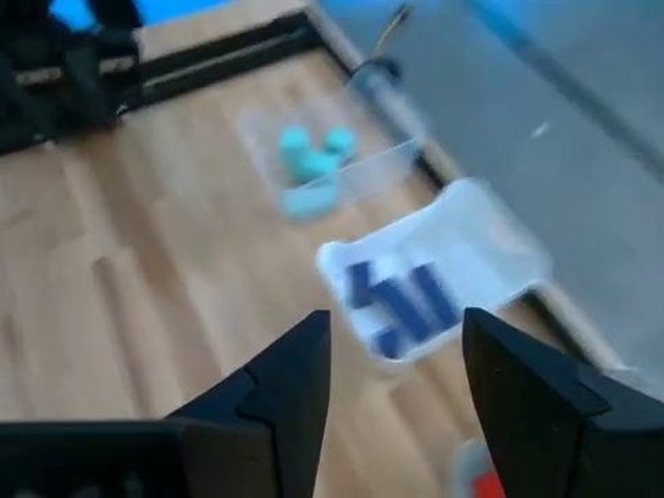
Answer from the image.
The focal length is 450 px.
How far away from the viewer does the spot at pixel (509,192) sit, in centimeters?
The spot at pixel (509,192) appears at a camera distance of 165.7 centimeters.

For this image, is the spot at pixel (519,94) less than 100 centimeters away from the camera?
No.

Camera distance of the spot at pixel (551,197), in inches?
The spot at pixel (551,197) sits 64.6 inches from the camera.

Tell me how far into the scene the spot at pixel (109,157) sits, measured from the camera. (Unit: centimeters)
From the lens, the spot at pixel (109,157) is about 61.5 centimeters away.

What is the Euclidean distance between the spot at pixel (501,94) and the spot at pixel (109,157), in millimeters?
A straight line from the spot at pixel (501,94) to the spot at pixel (109,157) would be 1769 millimeters long.

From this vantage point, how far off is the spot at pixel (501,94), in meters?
The camera sees the spot at pixel (501,94) at a depth of 1.930 meters.

